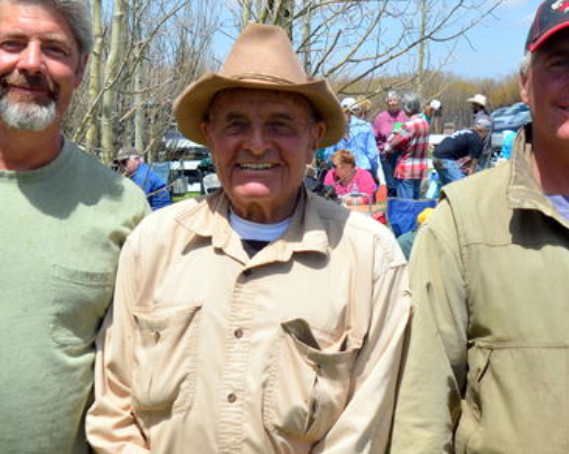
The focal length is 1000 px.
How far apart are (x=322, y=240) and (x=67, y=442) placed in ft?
2.59

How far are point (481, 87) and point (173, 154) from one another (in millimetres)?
56317

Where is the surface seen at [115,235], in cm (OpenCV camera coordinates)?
(-43, 2, 254)

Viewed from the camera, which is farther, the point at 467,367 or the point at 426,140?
the point at 426,140

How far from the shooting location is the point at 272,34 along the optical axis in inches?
97.9

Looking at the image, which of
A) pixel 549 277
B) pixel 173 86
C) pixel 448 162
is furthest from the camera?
pixel 448 162

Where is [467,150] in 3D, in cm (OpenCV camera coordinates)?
(255, -107, 1405)

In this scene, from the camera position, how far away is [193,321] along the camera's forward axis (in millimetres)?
2342

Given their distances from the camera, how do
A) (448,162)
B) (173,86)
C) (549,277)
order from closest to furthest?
(549,277) < (173,86) < (448,162)

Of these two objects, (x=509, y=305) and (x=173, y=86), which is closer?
(x=509, y=305)

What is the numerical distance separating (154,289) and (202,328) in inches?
6.9

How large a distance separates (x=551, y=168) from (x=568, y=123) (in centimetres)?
14

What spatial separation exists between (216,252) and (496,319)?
0.68 metres

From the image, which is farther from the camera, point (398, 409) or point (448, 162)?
point (448, 162)

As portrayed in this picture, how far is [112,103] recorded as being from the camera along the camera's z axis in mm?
5595

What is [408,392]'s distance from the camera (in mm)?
2311

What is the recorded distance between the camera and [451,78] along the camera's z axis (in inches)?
381

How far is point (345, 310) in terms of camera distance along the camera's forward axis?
2.35 meters

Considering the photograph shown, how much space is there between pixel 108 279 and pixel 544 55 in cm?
120

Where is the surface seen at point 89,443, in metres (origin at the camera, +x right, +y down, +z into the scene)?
(-0.48, 0.53, 2.43)

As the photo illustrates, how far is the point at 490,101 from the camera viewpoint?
58.3 metres

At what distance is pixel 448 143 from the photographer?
13.9m

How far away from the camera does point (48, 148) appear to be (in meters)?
2.56
